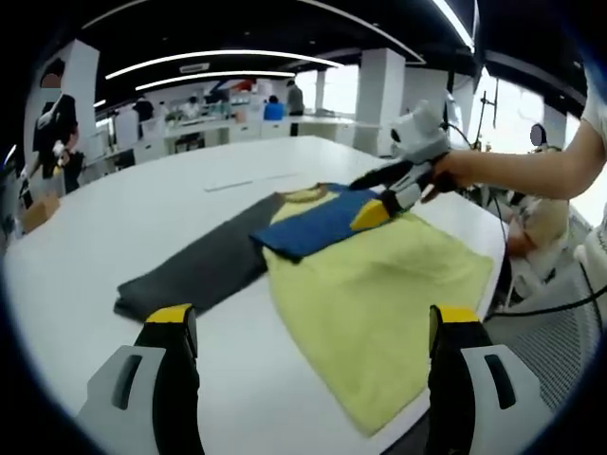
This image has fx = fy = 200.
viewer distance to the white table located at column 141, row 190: 471 mm.
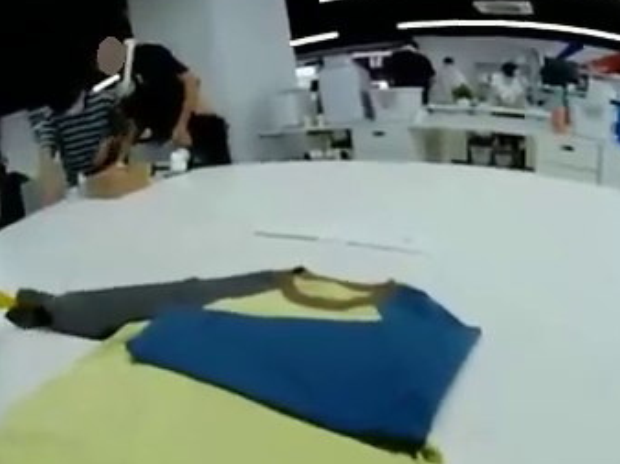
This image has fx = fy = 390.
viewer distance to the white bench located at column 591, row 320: 305 mm.
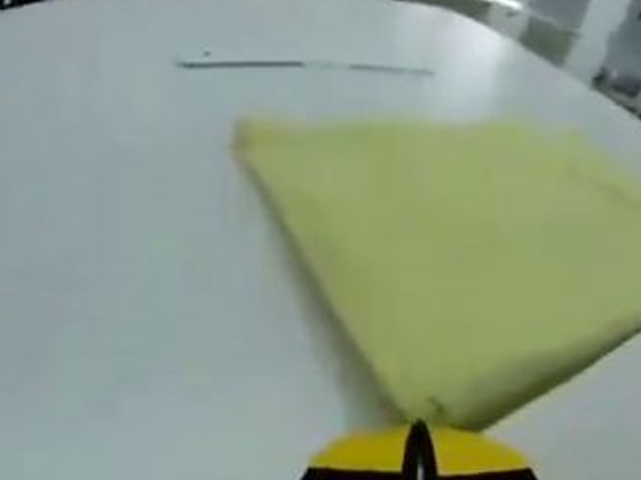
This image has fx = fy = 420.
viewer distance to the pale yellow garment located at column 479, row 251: 205 mm.
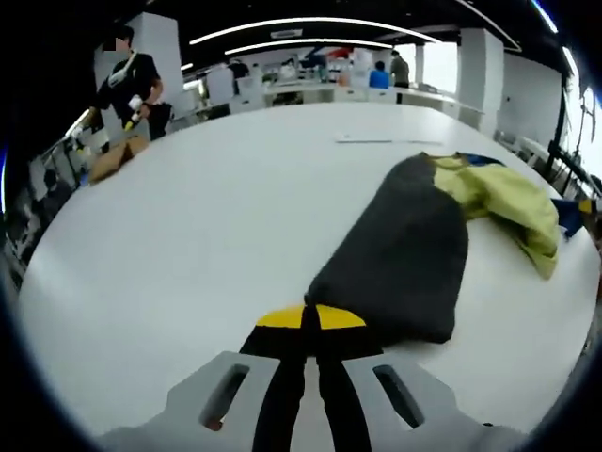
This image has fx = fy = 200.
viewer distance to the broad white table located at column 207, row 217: 237 mm.
